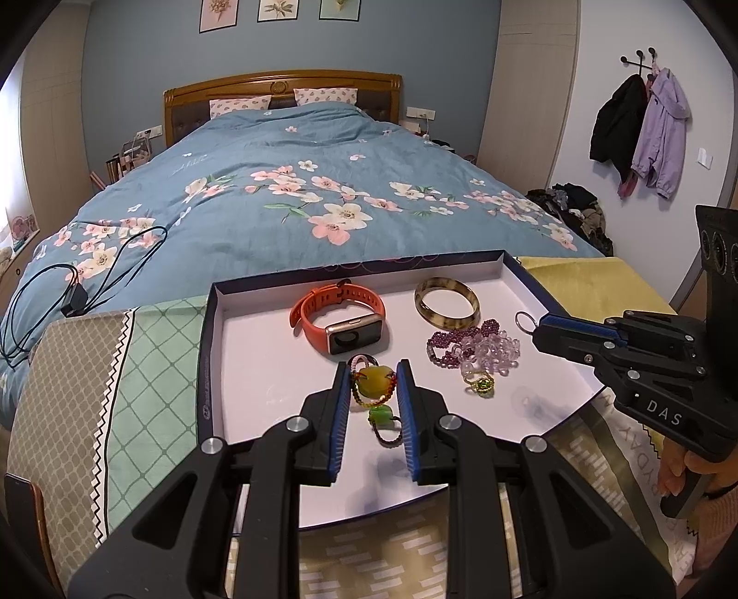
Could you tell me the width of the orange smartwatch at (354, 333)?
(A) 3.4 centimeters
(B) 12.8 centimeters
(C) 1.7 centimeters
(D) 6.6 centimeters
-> D
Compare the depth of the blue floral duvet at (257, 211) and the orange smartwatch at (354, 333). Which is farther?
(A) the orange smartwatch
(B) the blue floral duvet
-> B
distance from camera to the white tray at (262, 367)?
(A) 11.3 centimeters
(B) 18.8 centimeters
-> B
